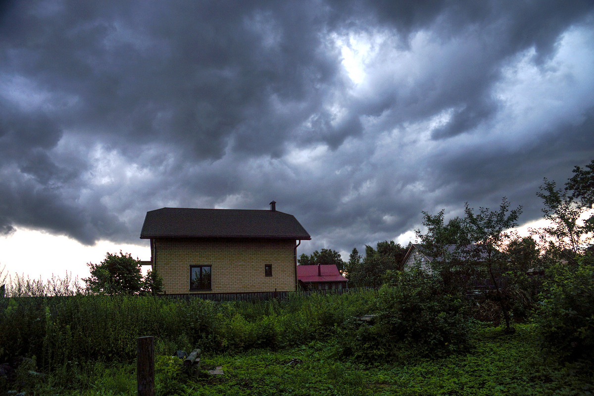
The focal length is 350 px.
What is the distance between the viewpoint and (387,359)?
7066 mm

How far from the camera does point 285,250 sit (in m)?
19.3

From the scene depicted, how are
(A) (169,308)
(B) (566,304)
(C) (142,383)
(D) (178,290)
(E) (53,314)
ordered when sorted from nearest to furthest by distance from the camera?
(C) (142,383), (B) (566,304), (E) (53,314), (A) (169,308), (D) (178,290)

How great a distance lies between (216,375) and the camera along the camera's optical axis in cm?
644

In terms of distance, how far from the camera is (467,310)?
799 centimetres

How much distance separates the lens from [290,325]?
31.6ft

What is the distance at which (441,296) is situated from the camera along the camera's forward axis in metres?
7.94

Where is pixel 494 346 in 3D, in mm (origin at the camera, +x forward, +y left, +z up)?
(7156, -3984, -3004)

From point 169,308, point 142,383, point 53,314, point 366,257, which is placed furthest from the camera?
point 366,257

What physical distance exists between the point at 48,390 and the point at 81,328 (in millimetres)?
2135

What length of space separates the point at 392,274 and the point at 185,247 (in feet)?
39.2

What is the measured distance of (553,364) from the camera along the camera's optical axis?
16.8ft

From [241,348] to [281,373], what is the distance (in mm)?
2466

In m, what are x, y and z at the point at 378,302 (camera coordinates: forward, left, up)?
(8.46, -1.94, -2.50)

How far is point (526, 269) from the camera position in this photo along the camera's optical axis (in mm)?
8922

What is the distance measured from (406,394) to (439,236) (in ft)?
29.5

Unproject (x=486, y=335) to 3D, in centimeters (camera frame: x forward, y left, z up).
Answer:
(849, -455, -330)

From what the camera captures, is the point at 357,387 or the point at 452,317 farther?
the point at 452,317

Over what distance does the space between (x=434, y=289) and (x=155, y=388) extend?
601cm

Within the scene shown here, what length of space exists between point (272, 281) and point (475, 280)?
37.7ft

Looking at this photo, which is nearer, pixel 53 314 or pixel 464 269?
pixel 53 314

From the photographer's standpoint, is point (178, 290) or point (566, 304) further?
point (178, 290)

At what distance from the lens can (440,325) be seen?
7.22 meters
